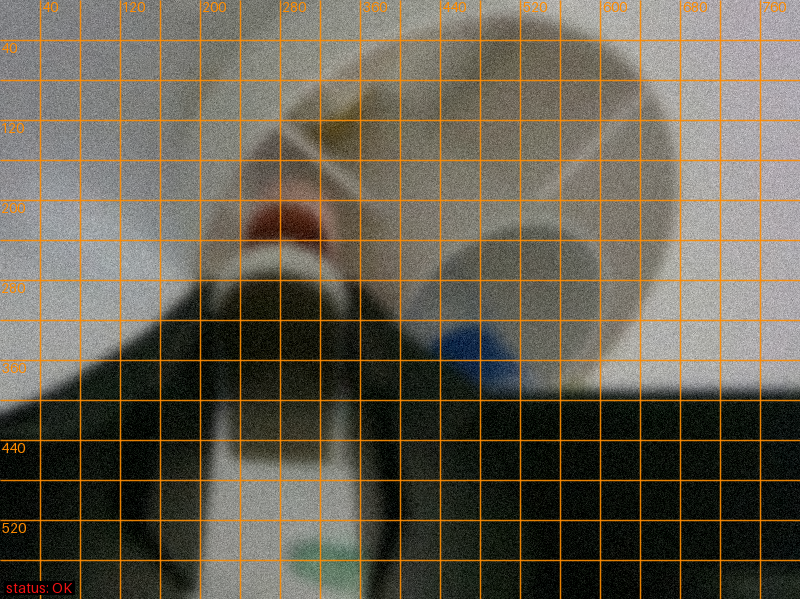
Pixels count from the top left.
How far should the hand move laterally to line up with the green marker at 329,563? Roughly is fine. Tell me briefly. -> Estimate: 18 mm to the right.
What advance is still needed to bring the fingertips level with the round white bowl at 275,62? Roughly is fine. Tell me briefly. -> 53 mm in the pointing direction.
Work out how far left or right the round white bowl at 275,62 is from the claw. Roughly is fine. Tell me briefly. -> About 2 mm to the left, I think.
